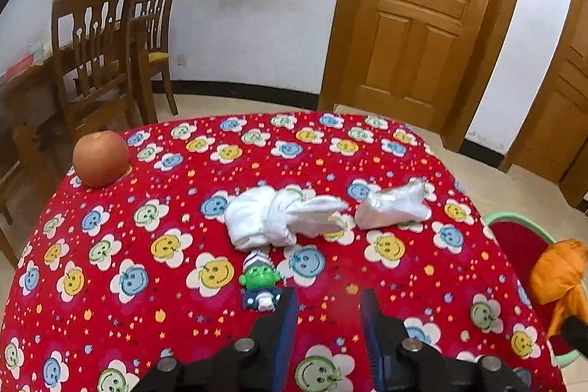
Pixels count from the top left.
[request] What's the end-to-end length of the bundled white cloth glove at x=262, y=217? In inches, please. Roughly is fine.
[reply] It's 4 inches long.
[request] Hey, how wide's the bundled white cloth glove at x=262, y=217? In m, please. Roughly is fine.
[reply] Something like 0.04 metres.
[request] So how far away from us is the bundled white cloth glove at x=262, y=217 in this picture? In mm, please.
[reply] It's about 181 millimetres away.
